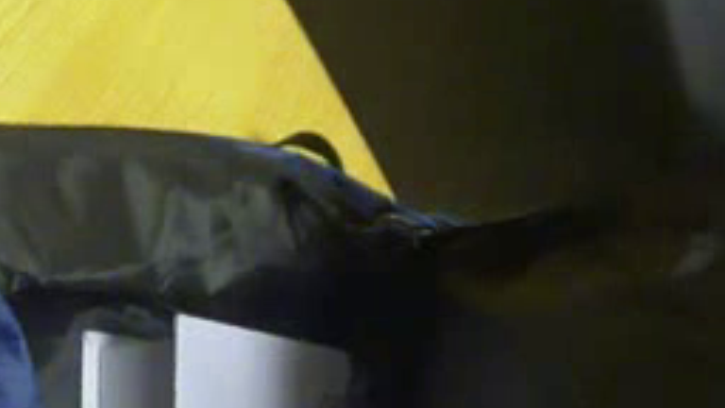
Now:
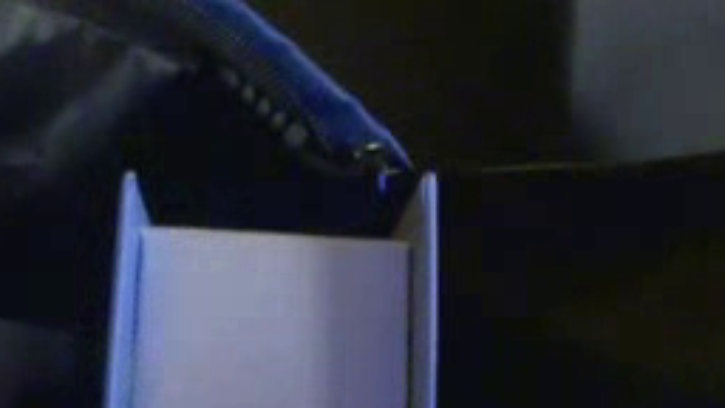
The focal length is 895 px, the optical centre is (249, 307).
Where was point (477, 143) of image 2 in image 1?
[650, 162]
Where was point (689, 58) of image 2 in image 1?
out of view
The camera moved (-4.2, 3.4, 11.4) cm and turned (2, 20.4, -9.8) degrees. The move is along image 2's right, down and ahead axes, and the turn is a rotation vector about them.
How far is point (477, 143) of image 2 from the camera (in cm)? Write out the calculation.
Same point in image 1: (650, 162)
Lens distortion: too large to triangulate
Estimated depth ≈ 38.1 cm
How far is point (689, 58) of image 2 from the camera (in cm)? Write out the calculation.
Same point in image 1: out of view, so can't triangulate
Estimated depth ≈ 33.4 cm
